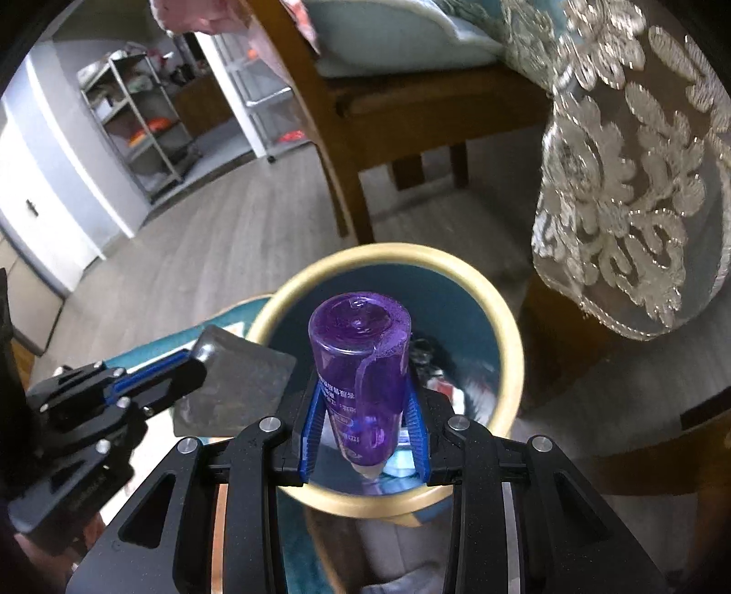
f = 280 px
Between the purple bottle at (361, 379) and pixel (249, 186), how far is it, in inches?
Close to 51.5 inches.
Guess how far pixel (507, 257) is from the lens. [inches]
I'd say 22.4 inches.
Tell me how far into the scene the purple bottle at (361, 379) sits, measured from the camera. [inches]
Close to 3.2 inches.
How far is pixel (197, 313) from where the picture was taken, in inches?
Pixel (197, 313) sits about 28.6 inches away.
Is pixel (426, 527) in excess of 30 inches from the lens? (yes/no)
No
Would you say pixel (427, 368) sits under 7 inches away from the camera? (yes/no)
No
Could you estimate how far pixel (170, 160) is from the camera, in inches?
Depth: 63.7 inches.
So which is further, pixel (249, 186) or pixel (162, 326)?
Pixel (249, 186) is deeper.
